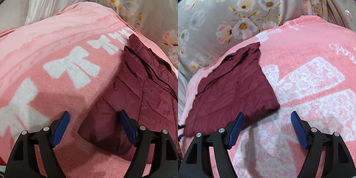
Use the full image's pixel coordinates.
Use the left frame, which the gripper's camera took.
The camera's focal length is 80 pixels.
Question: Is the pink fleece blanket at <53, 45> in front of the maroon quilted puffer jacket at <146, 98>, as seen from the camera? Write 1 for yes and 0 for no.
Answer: 0

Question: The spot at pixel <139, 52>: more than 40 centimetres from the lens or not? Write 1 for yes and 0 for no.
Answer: 0

